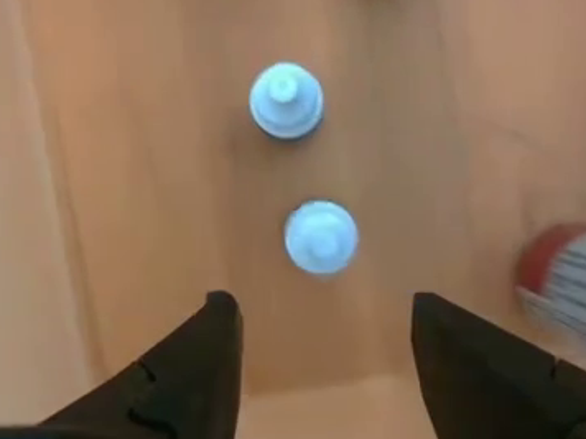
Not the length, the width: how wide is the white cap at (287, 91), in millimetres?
17 mm
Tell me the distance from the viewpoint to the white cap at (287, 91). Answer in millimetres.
119 mm
